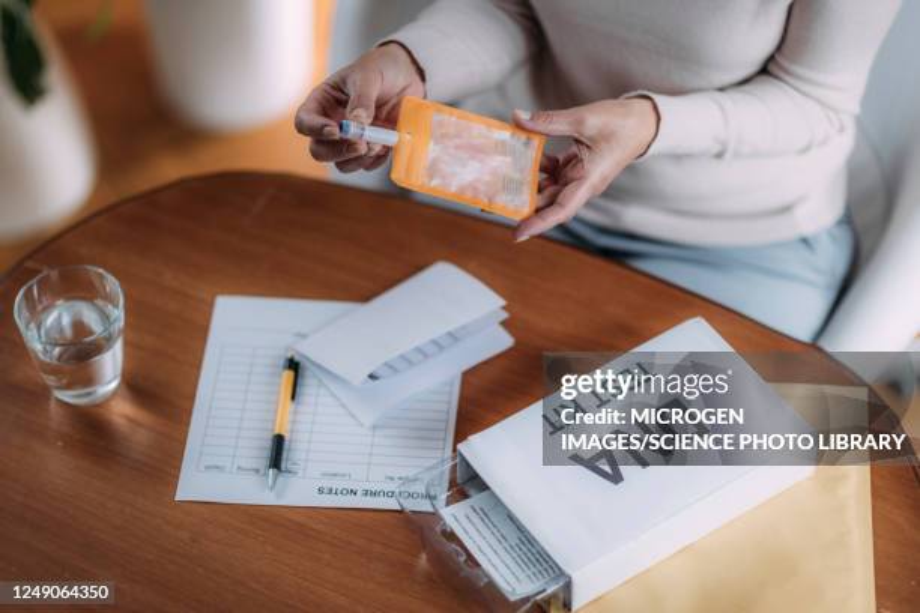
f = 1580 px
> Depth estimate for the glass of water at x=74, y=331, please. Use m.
The camera is 0.982 m from the glass of water at x=74, y=331.
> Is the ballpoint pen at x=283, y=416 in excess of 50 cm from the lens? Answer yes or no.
yes
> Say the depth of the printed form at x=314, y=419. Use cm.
95.6 cm or so.
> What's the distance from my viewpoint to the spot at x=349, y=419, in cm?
Close to 95.6 cm.
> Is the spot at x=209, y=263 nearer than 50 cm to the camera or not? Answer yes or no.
no
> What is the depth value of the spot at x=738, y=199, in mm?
Estimated at 1137 mm.
